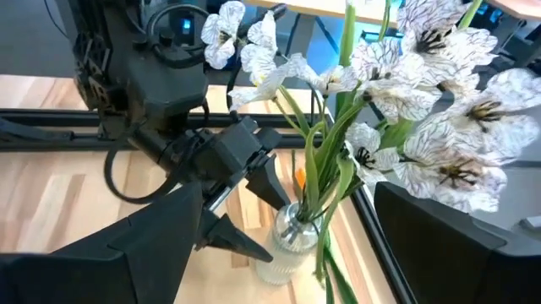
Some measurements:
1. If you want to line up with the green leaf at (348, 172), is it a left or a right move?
Right.
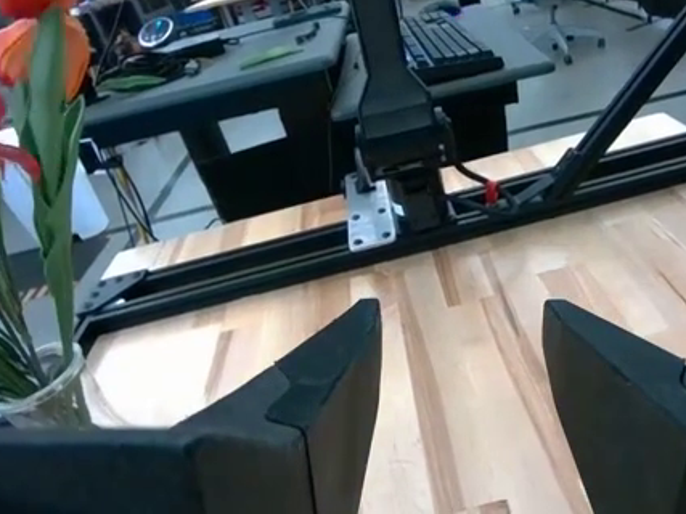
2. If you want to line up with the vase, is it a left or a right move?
Left.
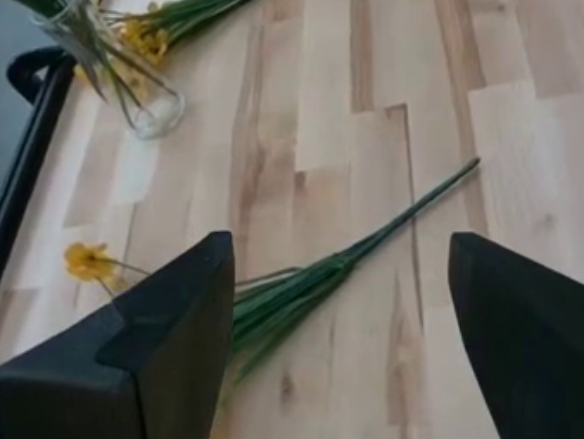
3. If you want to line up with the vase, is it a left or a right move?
Left.
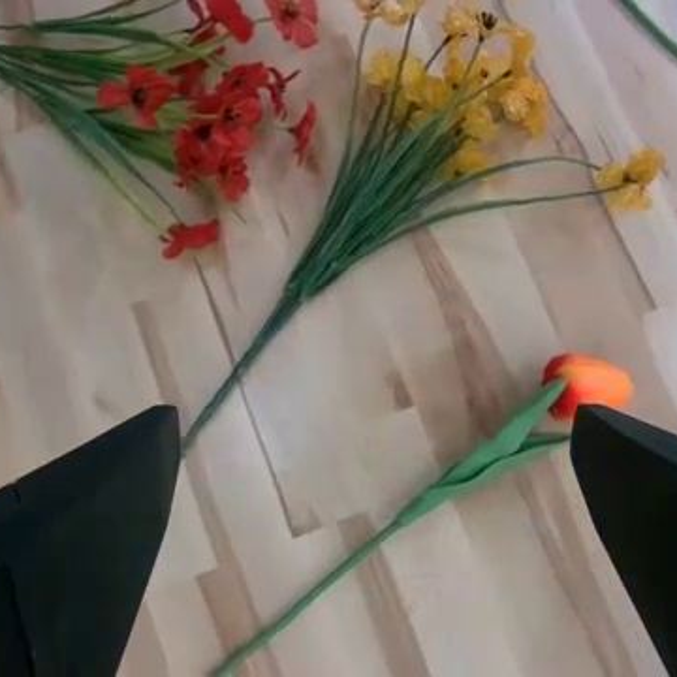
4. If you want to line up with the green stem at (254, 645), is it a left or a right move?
Left.
